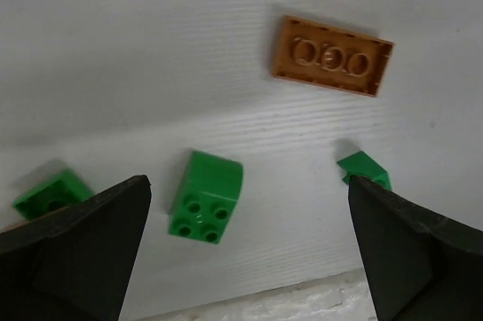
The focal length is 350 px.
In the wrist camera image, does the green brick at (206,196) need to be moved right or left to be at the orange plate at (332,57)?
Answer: right
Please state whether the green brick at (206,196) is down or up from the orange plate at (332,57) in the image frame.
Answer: down
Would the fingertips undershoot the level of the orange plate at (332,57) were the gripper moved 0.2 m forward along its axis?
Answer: nope
